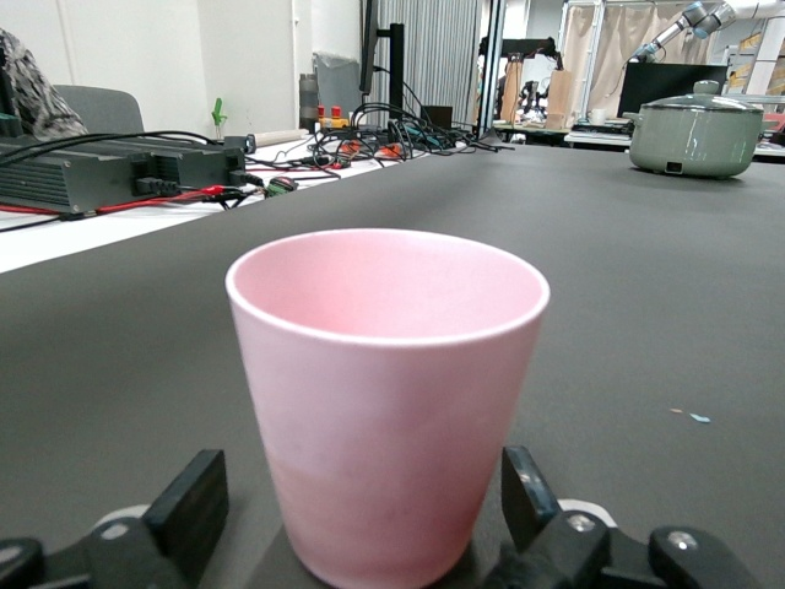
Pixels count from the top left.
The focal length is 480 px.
Aiming the tool tip at the cup at column 394, row 438 without moving forward requires 1.0 cm right and 4.2 cm up.
